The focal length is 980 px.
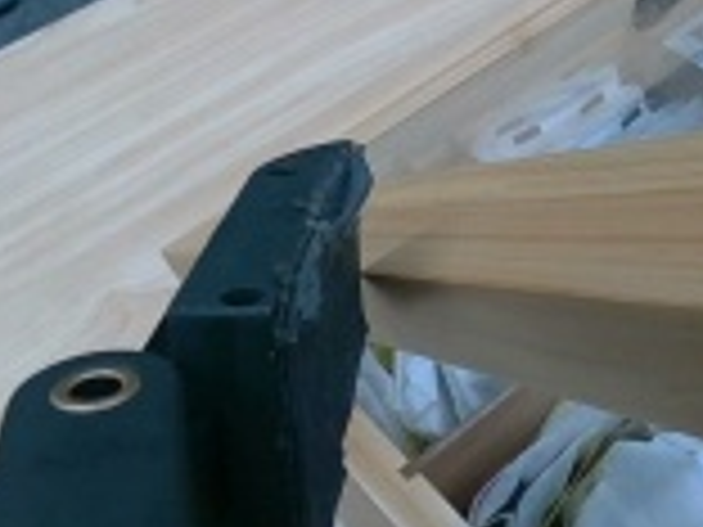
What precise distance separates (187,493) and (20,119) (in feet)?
1.29

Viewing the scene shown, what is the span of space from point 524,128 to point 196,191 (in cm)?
15.2

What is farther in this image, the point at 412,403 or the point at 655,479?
the point at 412,403

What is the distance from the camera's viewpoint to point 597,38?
28.6cm

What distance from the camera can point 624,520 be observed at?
0.675 feet

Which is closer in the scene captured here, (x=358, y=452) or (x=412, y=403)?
(x=358, y=452)

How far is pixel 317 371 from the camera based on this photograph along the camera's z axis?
0.09 m

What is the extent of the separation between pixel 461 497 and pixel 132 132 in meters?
0.25

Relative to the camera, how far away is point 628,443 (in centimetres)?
20.8

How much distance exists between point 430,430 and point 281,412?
0.16 meters

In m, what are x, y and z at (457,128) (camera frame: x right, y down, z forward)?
(0.030, -0.038, 0.273)

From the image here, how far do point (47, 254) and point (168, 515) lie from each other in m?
0.33

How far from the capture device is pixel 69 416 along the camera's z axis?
0.252ft

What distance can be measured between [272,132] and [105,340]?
0.349ft

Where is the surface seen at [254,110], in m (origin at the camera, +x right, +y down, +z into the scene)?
(-0.038, -0.063, 0.410)

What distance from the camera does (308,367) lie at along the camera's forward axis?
0.09m

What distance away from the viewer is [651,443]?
0.21 meters

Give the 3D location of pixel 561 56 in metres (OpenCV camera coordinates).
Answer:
(0.062, -0.061, 0.283)

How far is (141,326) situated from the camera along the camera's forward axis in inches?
13.76

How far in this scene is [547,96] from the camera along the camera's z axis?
281 millimetres
